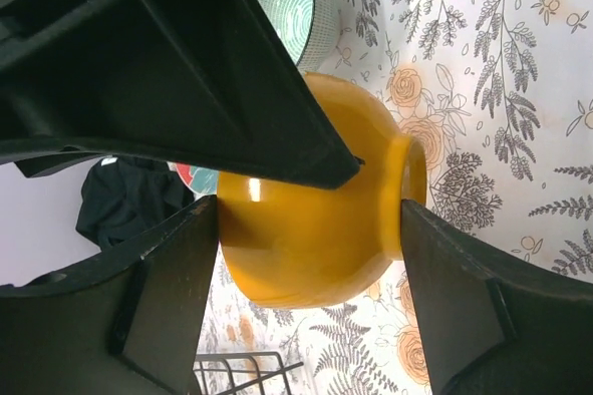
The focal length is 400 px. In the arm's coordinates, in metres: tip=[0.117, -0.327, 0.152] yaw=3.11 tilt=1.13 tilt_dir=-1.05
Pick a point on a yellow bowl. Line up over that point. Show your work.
Yellow bowl: at (302, 247)
Going straight down, the gripper lands at: (309, 205)
Gap right in the image ~ 0.012 m
Gap up in the image ~ -0.012 m
Image right, in the arm's axes = (cos(yaw), sin(yaw)) = (cos(3.11), sin(3.11)) = (-1.000, 0.032)
Image up, in the arm's axes = (-sin(yaw), cos(yaw)) = (-0.032, -1.000)
Move = gap right * image right + gap up * image up = 0.012 * (-1.000, 0.032) + (-0.012) * (-0.032, -1.000) = (-0.012, 0.012) m
Goal = tip + move = (0.117, -0.327) + (-0.012, 0.012) = (0.105, -0.315) m
Distance to move = sqrt((-0.012)**2 + 0.012**2) = 0.017 m
Lined up before moving (within 0.02 m)? 0.017 < 0.02, so yes
